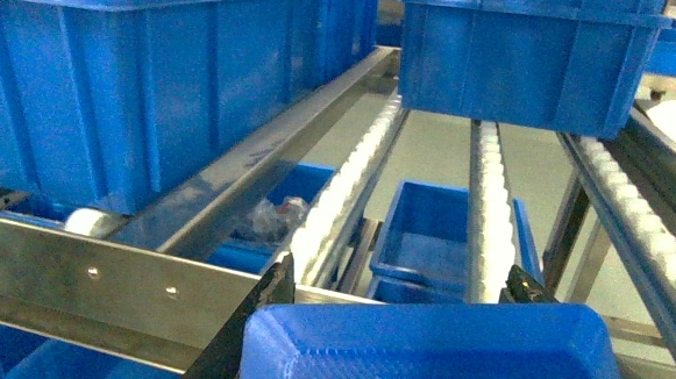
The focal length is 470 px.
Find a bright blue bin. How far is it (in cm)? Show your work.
Position in the image: (504, 374)
Endpoints: (240, 376), (618, 376)
Size in pixels = 618 - 240 = 378 px
Real size: about 5.0 cm
Distance from the camera = focal length * real size / size in pixels = 470 * 5.0 / 378 = 6.2 cm
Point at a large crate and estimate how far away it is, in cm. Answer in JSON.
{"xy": [104, 107], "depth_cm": 32.5}
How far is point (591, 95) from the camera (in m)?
0.641
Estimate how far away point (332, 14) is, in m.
0.751
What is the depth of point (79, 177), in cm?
35.1
